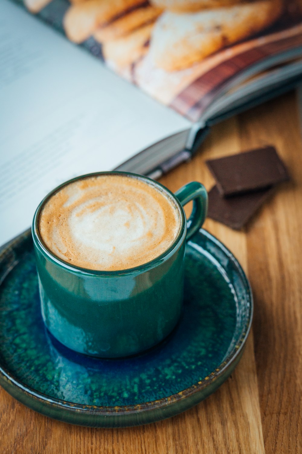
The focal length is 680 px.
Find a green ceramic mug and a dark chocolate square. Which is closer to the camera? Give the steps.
Green ceramic mug: at (116, 293), depth ≈ 33.6 cm
Dark chocolate square: at (248, 171), depth ≈ 47.9 cm
Comparison: 33.6 < 47.9
Closer: green ceramic mug
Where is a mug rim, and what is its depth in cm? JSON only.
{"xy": [107, 272], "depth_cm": 32.8}
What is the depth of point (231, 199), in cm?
47.1
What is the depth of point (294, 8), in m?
0.568
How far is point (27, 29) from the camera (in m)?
0.571
